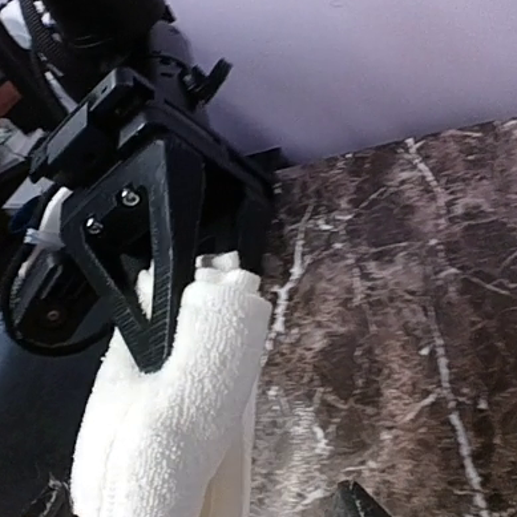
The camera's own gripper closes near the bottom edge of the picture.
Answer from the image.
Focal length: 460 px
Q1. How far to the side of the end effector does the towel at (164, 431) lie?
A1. Left 1.0 centimeters.

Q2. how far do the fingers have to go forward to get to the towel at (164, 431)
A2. 2.8 centimeters.

